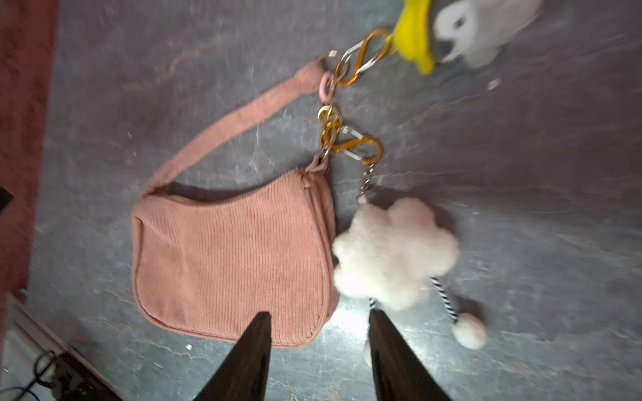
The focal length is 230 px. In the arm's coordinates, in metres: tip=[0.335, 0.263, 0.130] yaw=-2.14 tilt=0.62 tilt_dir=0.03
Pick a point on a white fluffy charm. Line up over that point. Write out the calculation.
White fluffy charm: at (392, 253)
Where the gripper would land: (357, 273)
Gap right in the picture ≈ 0.025 m
Gap up in the picture ≈ 0.016 m
Picture right, in the arm's axes = (cos(yaw), sin(yaw)) = (cos(-2.14), sin(-2.14)) = (-0.539, -0.842)
Picture up, in the arm's axes = (-sin(yaw), cos(yaw)) = (0.842, -0.539)
Move = gap right × picture right + gap up × picture up = 0.025 × (-0.539, -0.842) + 0.016 × (0.842, -0.539) = (0.000, -0.030) m
New position = tip + move = (0.335, 0.263) + (0.000, -0.030) = (0.335, 0.233) m
Length of the move = √(0.000² + (-0.030)²) = 0.030 m
Already lined up (within 0.02 m)? 0.030 ≥ 0.02, so no
